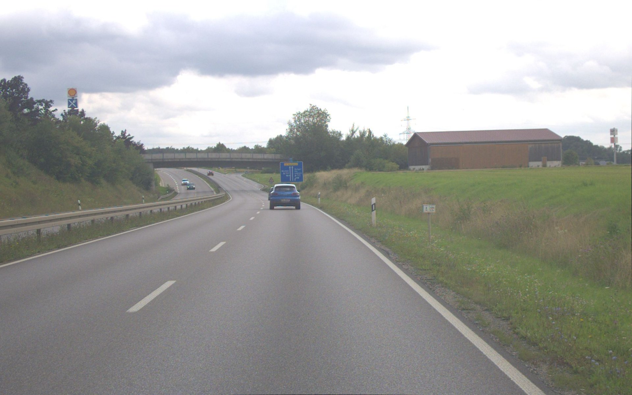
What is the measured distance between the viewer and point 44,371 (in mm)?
9082

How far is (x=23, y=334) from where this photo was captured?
11423 millimetres

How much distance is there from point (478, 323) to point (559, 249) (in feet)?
40.8

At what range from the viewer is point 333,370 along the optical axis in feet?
29.6

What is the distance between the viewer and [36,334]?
36.7ft

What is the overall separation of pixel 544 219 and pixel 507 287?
505 inches

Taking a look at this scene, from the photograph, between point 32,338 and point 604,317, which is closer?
point 32,338

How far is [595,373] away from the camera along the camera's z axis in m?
8.90

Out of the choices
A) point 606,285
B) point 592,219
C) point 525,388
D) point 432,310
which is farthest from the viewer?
point 592,219

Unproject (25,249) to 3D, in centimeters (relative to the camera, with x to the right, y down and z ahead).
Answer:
(-637, 123, 2496)

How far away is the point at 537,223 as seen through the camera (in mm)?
29280

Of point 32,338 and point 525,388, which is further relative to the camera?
point 32,338

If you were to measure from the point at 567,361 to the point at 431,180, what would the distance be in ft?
210

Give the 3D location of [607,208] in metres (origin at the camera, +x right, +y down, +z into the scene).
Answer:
(7.14, 0.35, 27.44)

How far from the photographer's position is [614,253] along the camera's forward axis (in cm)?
2014

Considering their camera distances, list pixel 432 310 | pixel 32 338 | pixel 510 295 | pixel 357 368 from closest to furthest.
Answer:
1. pixel 357 368
2. pixel 32 338
3. pixel 432 310
4. pixel 510 295

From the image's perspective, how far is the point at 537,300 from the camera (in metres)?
14.2

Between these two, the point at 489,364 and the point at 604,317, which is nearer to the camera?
the point at 489,364

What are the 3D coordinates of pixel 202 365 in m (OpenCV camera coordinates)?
(-0.93, 1.43, 9.45)

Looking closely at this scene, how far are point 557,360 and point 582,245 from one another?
46.8 ft

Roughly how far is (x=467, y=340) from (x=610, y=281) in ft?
32.4

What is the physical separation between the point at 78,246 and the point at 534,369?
19.0m

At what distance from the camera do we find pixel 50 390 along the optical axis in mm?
8235
